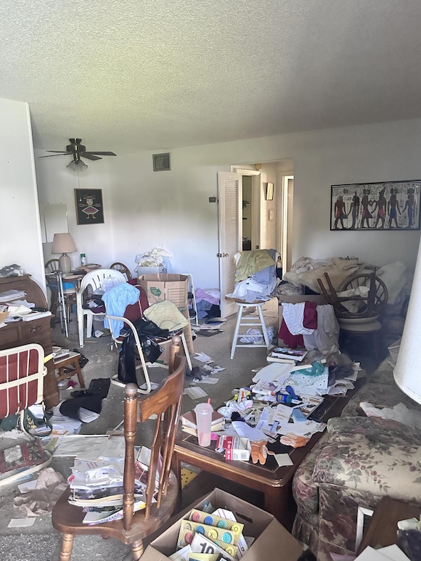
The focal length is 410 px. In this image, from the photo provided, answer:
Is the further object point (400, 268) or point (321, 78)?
point (400, 268)

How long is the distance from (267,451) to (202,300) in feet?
13.3

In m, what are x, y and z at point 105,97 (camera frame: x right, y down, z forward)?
(-0.85, -1.48, 3.31)

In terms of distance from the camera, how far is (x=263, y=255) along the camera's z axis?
4447 mm

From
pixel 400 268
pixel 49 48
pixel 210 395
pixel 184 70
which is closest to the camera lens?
pixel 49 48

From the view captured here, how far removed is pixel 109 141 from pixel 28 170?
206 centimetres

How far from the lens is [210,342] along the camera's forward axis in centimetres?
469

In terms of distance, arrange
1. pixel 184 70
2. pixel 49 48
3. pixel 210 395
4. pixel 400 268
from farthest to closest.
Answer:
pixel 400 268 > pixel 210 395 > pixel 184 70 > pixel 49 48

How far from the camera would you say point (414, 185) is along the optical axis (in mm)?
4488

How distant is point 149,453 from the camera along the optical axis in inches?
69.5

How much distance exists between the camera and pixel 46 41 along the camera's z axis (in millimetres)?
2248

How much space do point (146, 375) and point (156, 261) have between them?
3.19 meters

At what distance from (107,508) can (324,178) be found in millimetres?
4436

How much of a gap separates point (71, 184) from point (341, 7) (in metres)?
4.92

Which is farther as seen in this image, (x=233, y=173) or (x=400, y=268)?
(x=233, y=173)

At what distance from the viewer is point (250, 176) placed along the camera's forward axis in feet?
24.0

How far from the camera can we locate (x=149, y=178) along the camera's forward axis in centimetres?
632

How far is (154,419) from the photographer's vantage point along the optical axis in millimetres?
3021

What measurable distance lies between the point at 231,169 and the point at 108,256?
8.19 feet

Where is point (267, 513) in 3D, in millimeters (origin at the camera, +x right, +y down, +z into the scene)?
(213, 870, 1516)

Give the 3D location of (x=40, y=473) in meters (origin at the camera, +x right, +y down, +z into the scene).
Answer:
(-0.98, 1.11, 2.31)

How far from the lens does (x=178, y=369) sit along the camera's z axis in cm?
145

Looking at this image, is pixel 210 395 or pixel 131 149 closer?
pixel 210 395
